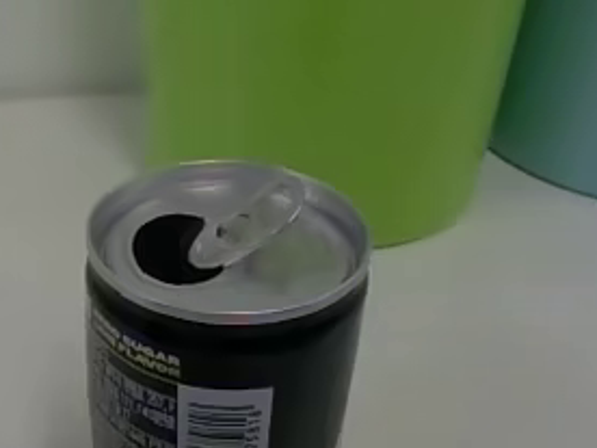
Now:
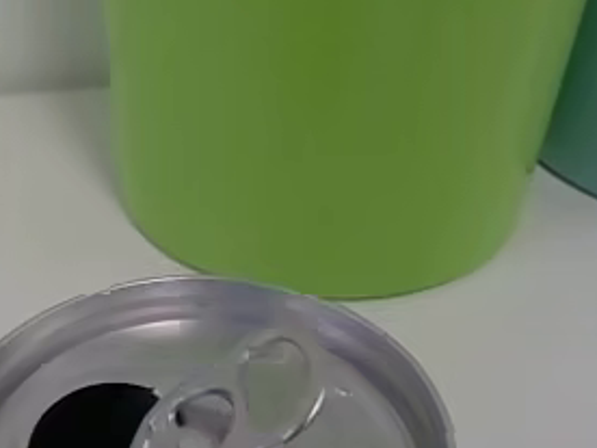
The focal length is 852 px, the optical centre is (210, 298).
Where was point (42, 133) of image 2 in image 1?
[77, 126]
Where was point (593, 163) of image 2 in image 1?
[533, 149]
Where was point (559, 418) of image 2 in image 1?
[499, 334]
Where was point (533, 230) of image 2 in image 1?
[484, 202]
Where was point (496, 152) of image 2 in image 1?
[450, 132]
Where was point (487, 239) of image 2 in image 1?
[446, 205]
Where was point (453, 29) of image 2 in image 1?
[414, 33]
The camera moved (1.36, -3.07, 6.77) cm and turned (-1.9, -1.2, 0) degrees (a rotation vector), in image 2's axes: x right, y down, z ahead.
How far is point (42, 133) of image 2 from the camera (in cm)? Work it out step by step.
Match in image 1: (77, 126)
Lens distortion: small
With the camera's turn undone = (77, 126) rotated by (1.9, 1.2, 0) degrees = (94, 97)
Parallax in x = 94 - 42 = 52 px
Pixels from centre = 94 - 210 = -116 px
Depth = (focal length × move right - pixels from centre × move ahead) / parallax = (852 × 1.36 - (-116) × 6.77) / 52 = (1158.72 - (-785.32)) / 52 = 1944.04 / 52 = 37.4 cm
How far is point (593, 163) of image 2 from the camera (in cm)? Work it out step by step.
Match in image 1: (533, 149)
Lens distortion: small
With the camera's turn undone = (533, 149) rotated by (1.9, 1.2, 0) degrees = (556, 118)
Parallax in y = 118 - 163 = -45 px
Pixels from centre = 118 - 298 = -180 px
Depth = (focal length × move down - pixels from centre × move ahead) / parallax = (852 × (-3.07) - (-180) × 6.77) / (-45) = (-2615.64 - (-1218.6)) / (-45) = -1397.04 / (-45) = 31.0 cm
